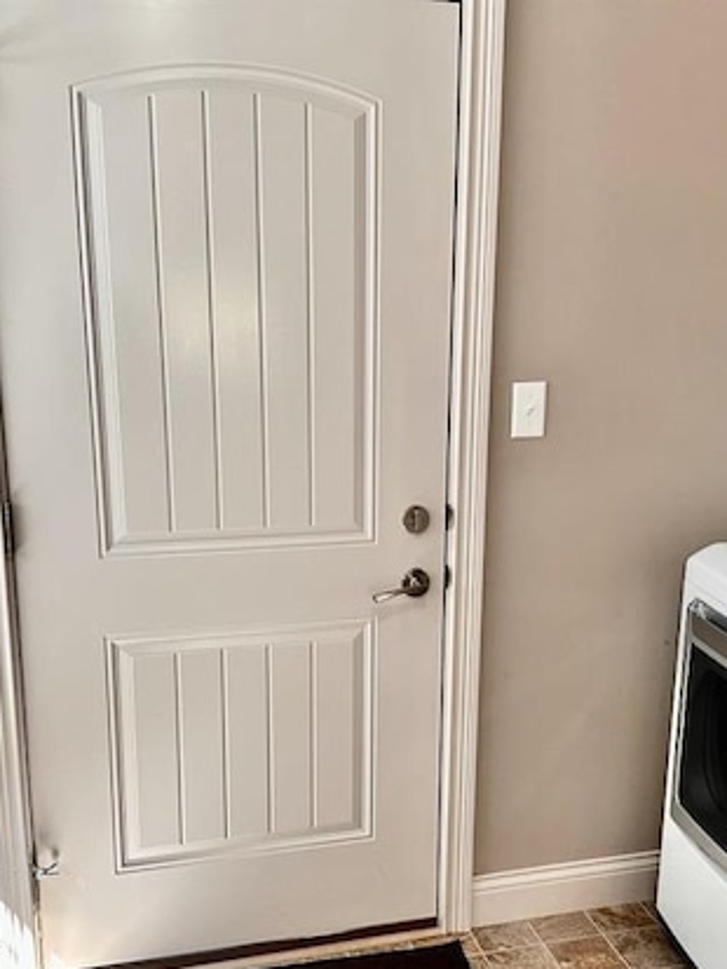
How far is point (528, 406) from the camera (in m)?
2.180
